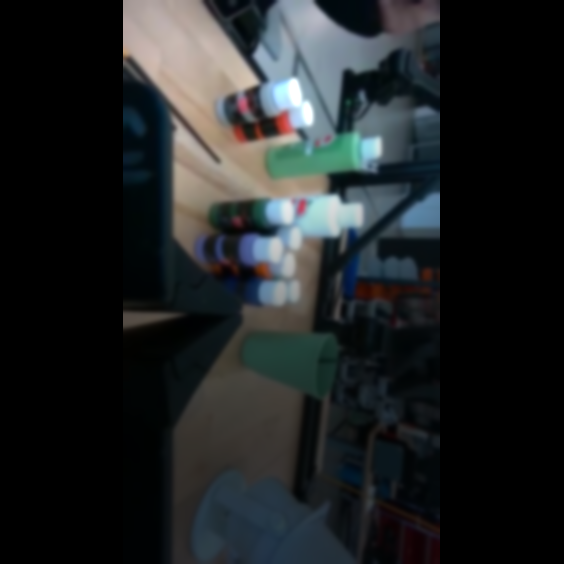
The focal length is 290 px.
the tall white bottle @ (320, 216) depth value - 32.0 cm
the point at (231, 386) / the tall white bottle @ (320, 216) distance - 26.0 cm
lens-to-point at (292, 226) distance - 32.2 cm
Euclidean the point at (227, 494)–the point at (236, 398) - 11.3 cm
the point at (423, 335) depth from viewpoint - 34.8 cm
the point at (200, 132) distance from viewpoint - 31.9 cm
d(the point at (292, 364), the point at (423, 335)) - 16.6 cm
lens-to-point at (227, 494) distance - 35.9 cm
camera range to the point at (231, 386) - 40.2 cm
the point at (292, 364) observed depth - 36.8 cm
